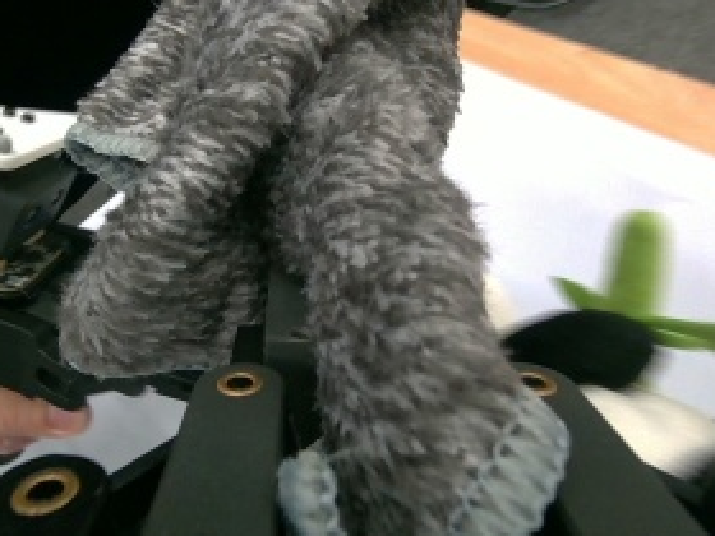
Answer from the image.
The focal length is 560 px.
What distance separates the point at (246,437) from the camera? 2.6 inches
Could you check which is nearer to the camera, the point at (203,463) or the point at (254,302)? the point at (203,463)
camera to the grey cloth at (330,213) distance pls 3.2 inches
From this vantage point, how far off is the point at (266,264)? 4.0 inches
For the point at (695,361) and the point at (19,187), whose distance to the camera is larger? the point at (695,361)
